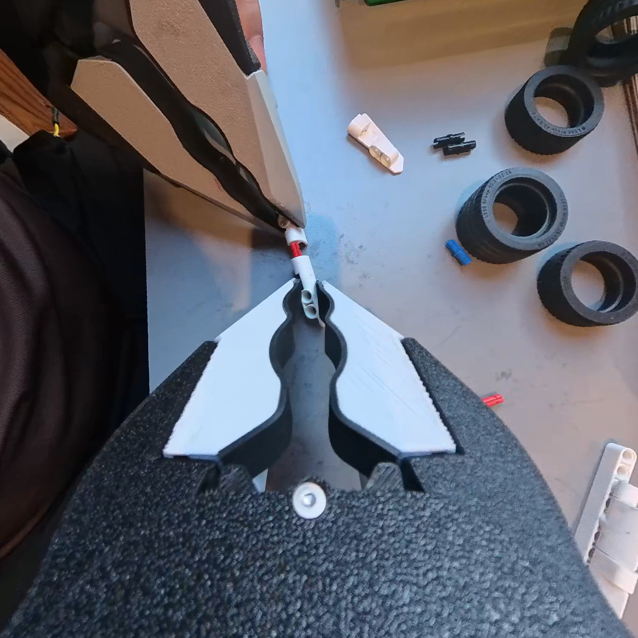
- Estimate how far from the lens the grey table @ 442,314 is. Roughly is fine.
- 158 mm
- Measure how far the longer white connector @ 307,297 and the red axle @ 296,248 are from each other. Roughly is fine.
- 26 mm
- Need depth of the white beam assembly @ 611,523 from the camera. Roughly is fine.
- 137 mm
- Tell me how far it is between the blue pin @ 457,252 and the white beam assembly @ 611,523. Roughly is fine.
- 141 mm
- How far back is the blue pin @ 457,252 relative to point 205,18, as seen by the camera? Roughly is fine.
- 65 mm
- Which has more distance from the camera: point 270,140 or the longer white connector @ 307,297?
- the longer white connector @ 307,297
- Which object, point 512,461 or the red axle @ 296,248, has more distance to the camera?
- the red axle @ 296,248
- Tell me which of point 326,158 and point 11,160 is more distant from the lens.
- point 11,160
